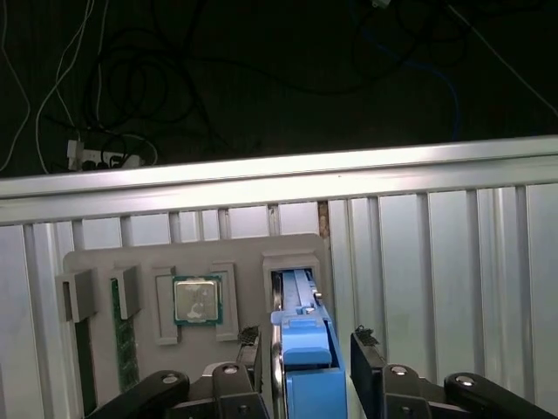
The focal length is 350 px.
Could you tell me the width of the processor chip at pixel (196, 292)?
Just about 3.4 centimeters.
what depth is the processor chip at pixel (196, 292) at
About 25.8 centimeters.
